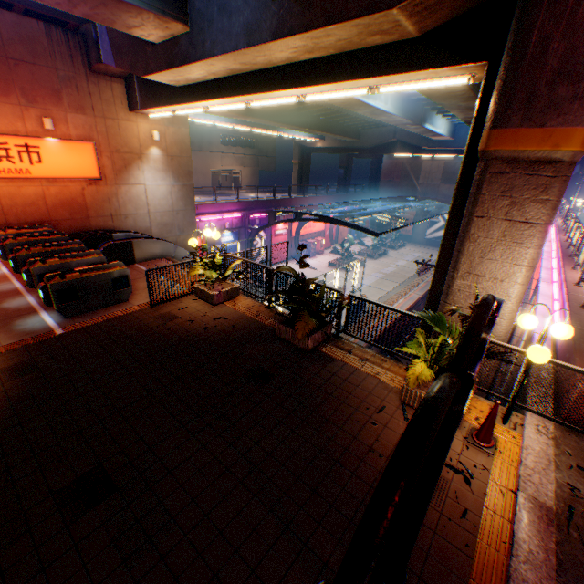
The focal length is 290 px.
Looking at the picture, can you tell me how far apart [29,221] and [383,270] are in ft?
98.3

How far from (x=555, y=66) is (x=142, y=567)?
883 cm

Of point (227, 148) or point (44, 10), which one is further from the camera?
point (227, 148)

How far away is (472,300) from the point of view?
632cm

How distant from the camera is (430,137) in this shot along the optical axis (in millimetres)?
30500

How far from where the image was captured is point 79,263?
30.7ft

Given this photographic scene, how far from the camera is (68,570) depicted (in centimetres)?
316

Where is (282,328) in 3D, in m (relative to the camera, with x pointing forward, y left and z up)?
(7.39, 0.24, -0.91)

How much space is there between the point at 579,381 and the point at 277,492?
5.33 meters

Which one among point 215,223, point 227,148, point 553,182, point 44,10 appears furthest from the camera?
point 227,148

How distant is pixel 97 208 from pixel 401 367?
15.7 metres

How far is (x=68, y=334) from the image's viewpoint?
732cm

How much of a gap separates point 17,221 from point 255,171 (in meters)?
45.4

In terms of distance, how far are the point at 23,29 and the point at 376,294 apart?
25.9m

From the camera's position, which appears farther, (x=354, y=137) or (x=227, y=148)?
(x=227, y=148)

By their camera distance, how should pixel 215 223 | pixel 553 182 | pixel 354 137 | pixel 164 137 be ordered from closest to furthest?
pixel 553 182 < pixel 164 137 < pixel 215 223 < pixel 354 137

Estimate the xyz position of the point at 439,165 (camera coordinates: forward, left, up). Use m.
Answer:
(41.84, -21.12, 18.11)

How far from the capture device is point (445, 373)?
1.22 m

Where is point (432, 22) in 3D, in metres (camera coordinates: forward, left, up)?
(5.83, -2.80, 5.38)

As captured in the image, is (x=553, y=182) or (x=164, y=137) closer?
(x=553, y=182)

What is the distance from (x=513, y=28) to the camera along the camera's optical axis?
4.80m

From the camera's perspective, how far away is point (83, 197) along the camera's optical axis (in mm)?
13984

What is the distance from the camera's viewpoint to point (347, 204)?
111 ft
